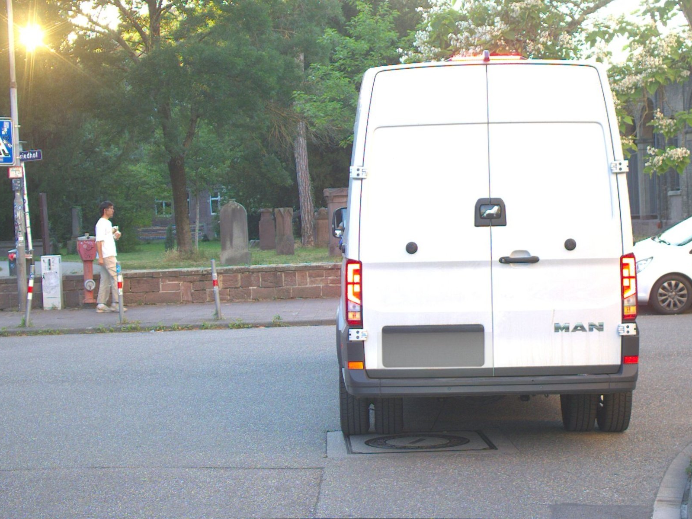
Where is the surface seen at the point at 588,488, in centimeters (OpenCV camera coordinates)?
(144, 135, 881)

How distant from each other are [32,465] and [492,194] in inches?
136

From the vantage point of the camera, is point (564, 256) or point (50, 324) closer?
point (564, 256)

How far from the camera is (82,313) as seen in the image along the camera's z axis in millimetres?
25210

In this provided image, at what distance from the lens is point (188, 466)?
949cm

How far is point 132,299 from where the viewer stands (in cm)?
2605

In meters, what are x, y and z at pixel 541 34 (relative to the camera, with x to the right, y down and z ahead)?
(3.18, -3.63, 24.01)

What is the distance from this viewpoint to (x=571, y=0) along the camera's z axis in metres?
23.3

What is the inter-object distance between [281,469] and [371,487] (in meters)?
0.77

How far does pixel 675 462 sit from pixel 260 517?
309 cm

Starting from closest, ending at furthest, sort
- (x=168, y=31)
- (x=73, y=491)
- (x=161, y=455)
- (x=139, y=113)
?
(x=73, y=491)
(x=161, y=455)
(x=139, y=113)
(x=168, y=31)

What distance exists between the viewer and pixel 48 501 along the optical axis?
8.43 meters

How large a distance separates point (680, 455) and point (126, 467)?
11.9ft

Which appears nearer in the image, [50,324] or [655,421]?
[655,421]

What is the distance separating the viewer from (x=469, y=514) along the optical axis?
8049mm

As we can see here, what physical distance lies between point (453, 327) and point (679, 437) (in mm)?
2264

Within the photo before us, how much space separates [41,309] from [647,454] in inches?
594

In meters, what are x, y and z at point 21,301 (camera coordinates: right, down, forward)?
(-5.72, 0.73, 26.16)

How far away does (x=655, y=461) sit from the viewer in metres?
9.61

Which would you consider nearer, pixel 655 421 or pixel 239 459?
pixel 239 459

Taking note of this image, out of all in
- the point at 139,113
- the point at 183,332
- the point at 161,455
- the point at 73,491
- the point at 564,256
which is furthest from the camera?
the point at 139,113

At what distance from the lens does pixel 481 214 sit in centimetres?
937

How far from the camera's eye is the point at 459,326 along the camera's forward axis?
9.36m
